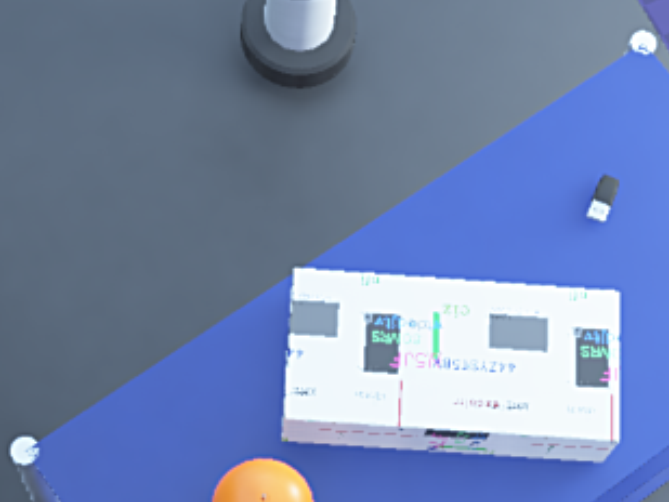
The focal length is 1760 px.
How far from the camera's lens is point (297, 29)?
61.50 inches

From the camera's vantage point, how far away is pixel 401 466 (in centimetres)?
113.6

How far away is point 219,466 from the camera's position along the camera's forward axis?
1.130 meters

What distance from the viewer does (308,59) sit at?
159.6cm

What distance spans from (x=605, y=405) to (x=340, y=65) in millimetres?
601

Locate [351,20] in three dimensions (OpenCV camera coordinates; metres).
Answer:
(0.016, -0.209, 1.613)

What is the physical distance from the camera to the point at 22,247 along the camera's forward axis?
5.091 feet

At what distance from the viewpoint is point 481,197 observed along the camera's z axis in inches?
47.60

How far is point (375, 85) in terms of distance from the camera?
1629 mm

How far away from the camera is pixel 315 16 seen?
154.5 centimetres

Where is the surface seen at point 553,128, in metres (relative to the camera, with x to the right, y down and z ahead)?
(0.153, -0.085, 1.231)

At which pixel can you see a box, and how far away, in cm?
[451, 366], 110.7 cm
